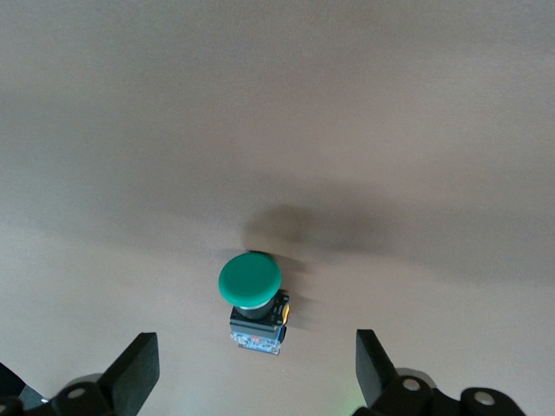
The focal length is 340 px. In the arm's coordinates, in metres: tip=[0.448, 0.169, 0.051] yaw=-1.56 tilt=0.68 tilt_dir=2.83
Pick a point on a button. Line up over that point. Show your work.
Button: pixel (251, 290)
Spot straight below the gripper: (288, 247)
Gap right in the picture ≈ -0.015 m
Gap up in the picture ≈ -0.011 m
Picture right, in the arm's axes = (cos(yaw), sin(yaw)) = (cos(-1.56), sin(-1.56)) = (0.011, -1.000)
Picture up, in the arm's axes = (-sin(yaw), cos(yaw)) = (1.000, 0.011)
Move = gap right · picture right + gap up · picture up = -0.015 · (0.011, -1.000) + (-0.011) · (1.000, 0.011) = (-0.011, 0.015) m
New position = tip + move = (0.448, 0.169) + (-0.011, 0.015) = (0.437, 0.184) m
Distance to move = √((-0.011)² + 0.015²) = 0.019 m
Lined up before the move (within 0.02 m)? 0.019 < 0.02, so yes
